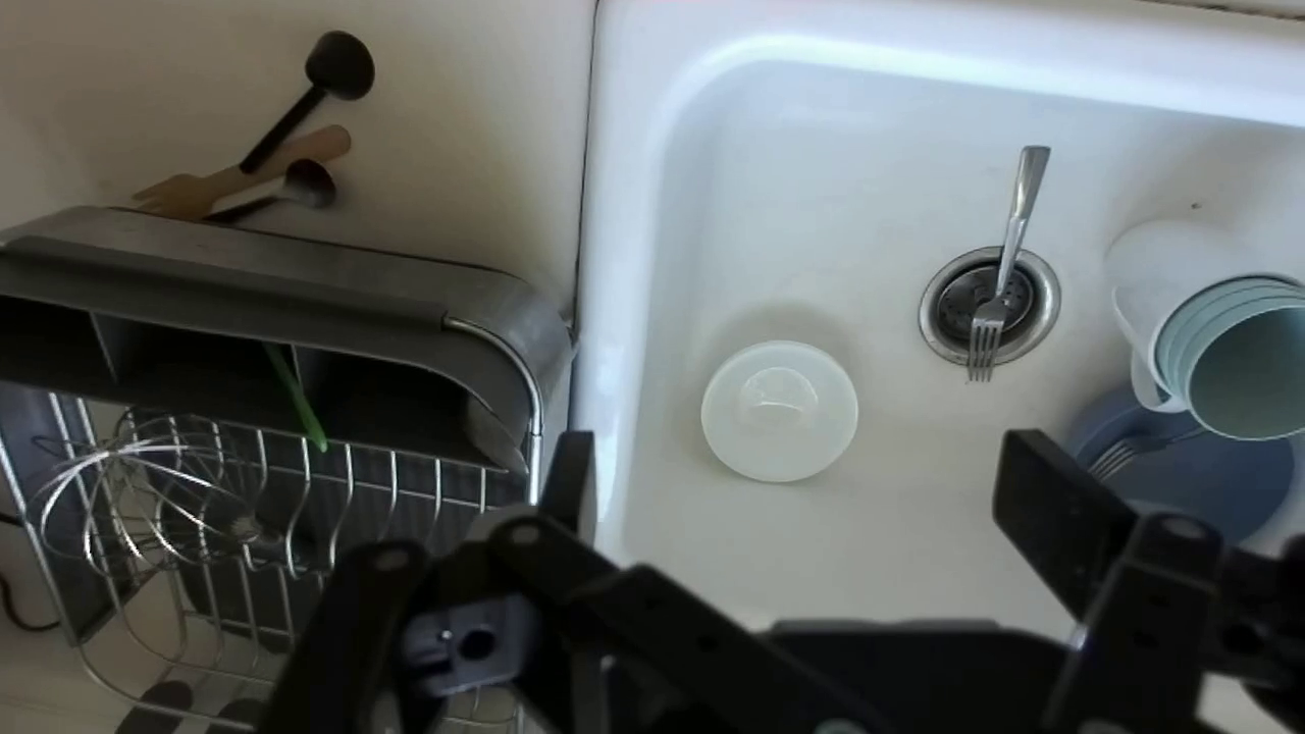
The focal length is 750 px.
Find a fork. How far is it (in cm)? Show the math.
Location: (990, 314)
Opposite edges: (973, 380), (1035, 145)
Apparent size = √((1035 − 973)² + (380 − 145)²) = 243 px
Physical size ≈ 20.4 cm
Depth = focal length × physical size ÷ apparent size = 750 × 20.4 ÷ 243 = 63.0 cm
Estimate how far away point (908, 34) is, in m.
0.37
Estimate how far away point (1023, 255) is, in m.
0.61
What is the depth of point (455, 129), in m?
0.43
